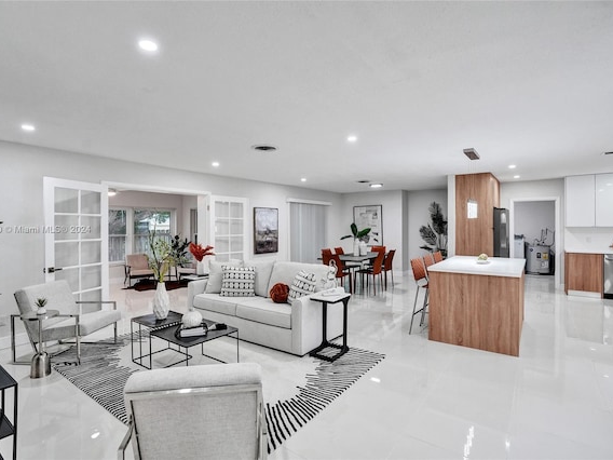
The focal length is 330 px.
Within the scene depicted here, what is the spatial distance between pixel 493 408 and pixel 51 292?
14.8ft

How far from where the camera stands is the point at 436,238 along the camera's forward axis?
9525mm

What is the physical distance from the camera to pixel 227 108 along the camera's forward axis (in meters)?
3.02

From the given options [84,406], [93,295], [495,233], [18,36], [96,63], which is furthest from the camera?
[495,233]

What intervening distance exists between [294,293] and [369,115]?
2.20 m

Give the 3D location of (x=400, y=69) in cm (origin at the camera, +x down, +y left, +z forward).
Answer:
(-111, -65, 231)

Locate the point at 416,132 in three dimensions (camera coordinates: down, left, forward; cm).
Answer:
(-111, -124, 382)

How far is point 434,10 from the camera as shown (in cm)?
167

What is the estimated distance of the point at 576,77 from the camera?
245 cm

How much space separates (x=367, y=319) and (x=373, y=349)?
128 centimetres

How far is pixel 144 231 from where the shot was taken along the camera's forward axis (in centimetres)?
931

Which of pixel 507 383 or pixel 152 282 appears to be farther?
pixel 152 282

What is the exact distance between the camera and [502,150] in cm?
472

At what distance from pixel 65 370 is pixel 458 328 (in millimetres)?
4297

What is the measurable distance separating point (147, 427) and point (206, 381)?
12.6 inches

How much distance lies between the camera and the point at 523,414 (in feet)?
8.35

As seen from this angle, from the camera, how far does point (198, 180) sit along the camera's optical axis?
6363 mm

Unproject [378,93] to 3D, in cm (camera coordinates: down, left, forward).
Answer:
(-111, -58, 271)

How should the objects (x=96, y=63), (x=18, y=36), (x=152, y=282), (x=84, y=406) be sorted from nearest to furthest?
(x=18, y=36) → (x=96, y=63) → (x=84, y=406) → (x=152, y=282)

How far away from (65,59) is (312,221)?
7.77 m

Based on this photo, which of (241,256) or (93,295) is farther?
(241,256)

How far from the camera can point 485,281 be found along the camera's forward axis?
3.91 m

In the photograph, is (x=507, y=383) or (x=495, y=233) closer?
(x=507, y=383)
